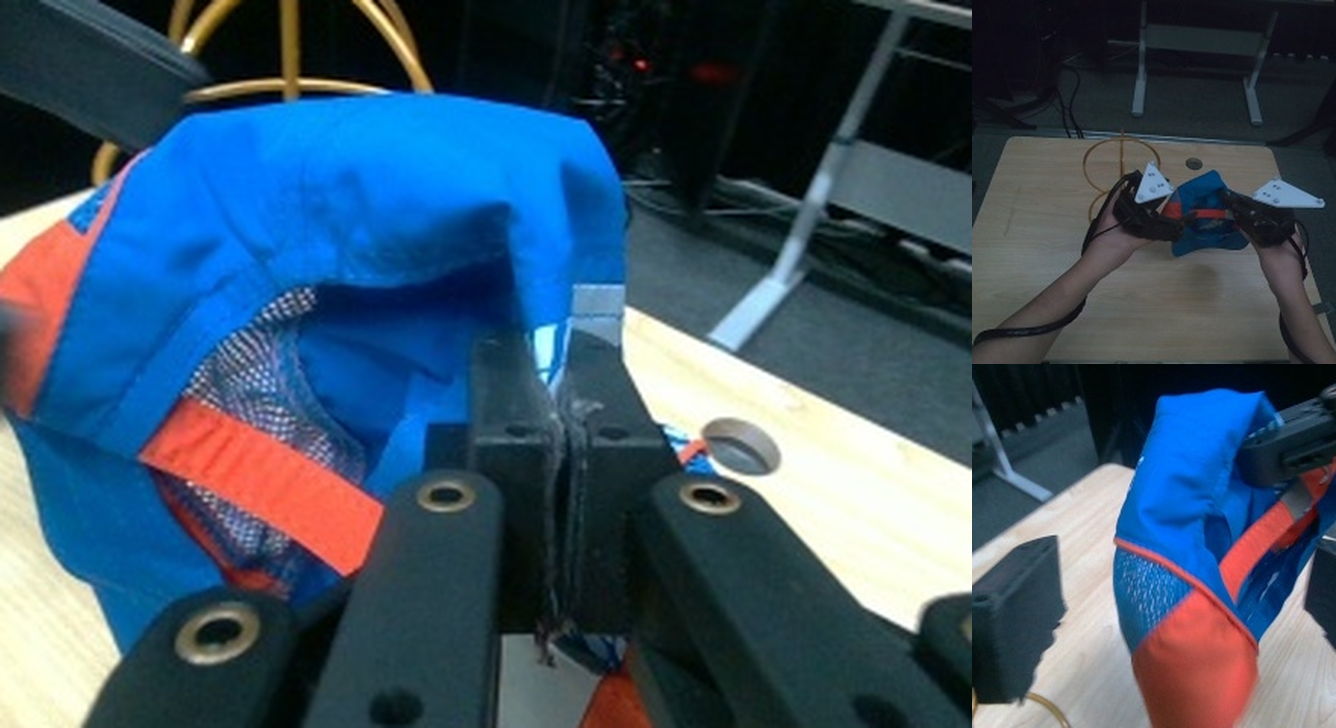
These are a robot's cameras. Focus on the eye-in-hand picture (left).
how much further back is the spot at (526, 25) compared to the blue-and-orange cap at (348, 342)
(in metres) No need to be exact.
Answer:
1.3
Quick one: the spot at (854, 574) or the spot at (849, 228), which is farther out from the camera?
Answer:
spot at (849, 228)
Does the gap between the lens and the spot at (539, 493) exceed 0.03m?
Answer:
Yes.
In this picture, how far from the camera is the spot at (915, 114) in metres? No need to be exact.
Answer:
1.6
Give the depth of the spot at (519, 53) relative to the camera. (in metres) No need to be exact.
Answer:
1.5
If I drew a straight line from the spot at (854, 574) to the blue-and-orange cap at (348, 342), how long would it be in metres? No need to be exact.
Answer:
0.4
